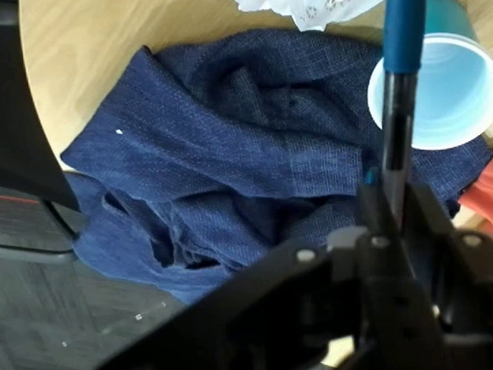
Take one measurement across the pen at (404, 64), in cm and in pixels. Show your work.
Physical size: about 1.1 cm
Opposite edges: (383, 63), (420, 66)
Size in pixels = sqrt((420 - 383)^2 + (66 - 63)^2) = 37 px
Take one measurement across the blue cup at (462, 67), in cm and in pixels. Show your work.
Physical size: about 11.0 cm
Opposite edges: (455, 146), (467, 15)
Size in pixels = sqrt((467 - 455)^2 + (146 - 15)^2) = 132 px
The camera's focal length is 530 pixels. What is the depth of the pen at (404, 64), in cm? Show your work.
Distance from the camera = focal length * physical size / size in pixels = 530 * 1.1 / 37 = 15.8 cm
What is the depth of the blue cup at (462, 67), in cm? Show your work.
Distance from the camera = focal length * physical size / size in pixels = 530 * 11.0 / 132 = 44.2 cm
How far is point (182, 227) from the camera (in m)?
0.640
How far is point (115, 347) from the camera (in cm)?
269.1
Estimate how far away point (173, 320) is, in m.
0.099
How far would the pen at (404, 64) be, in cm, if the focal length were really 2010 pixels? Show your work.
Distance from the camera = focal length * physical size / size in pixels = 2010 * 1.1 / 37 = 59.8 cm
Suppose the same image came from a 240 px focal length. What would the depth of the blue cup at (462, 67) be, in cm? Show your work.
Distance from the camera = focal length * physical size / size in pixels = 240 * 11.0 / 132 = 20.0 cm
